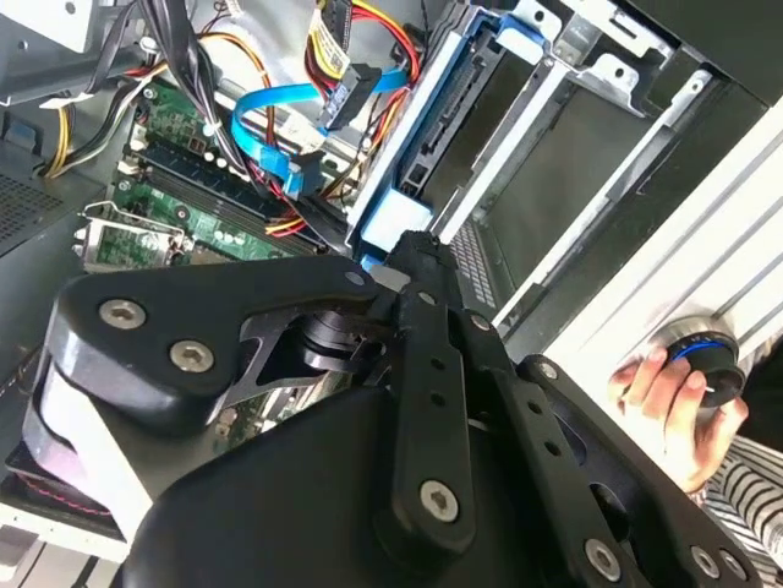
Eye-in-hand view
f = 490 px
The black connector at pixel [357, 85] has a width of 1.1 cm.
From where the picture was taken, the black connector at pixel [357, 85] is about 15.6 cm away.
